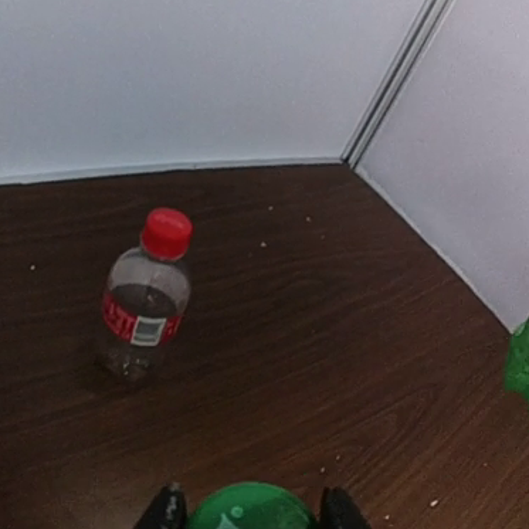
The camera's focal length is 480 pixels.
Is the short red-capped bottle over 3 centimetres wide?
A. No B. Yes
B
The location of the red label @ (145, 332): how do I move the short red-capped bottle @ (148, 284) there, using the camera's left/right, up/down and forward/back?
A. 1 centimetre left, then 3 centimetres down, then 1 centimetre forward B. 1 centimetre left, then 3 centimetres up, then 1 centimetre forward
A
